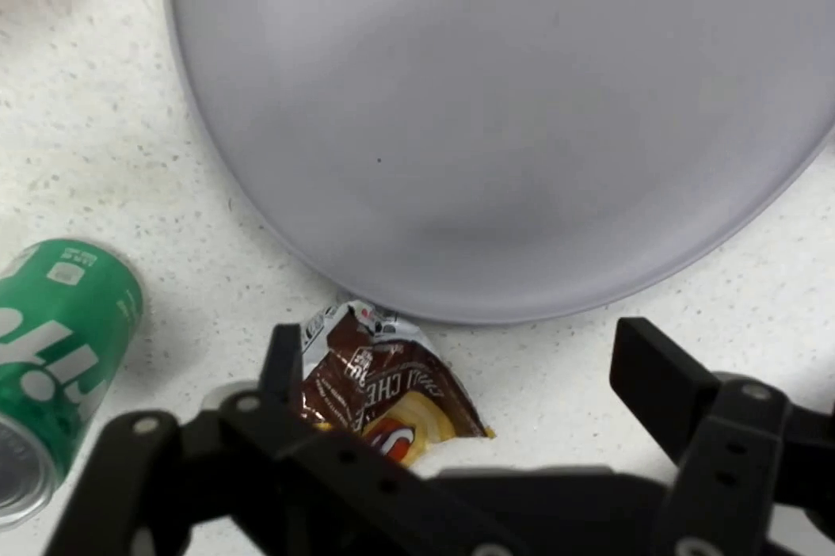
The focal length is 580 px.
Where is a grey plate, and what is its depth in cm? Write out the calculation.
Location: (500, 155)
Edge pixels: (225, 161), (809, 161)
Apparent size = 809 - 225 = 584 px
True size: about 23.8 cm
Depth = focal length * true size / apparent size = 580 * 23.8 / 584 = 23.6 cm
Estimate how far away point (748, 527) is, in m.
0.073
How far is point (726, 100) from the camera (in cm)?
23.5
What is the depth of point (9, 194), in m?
0.234
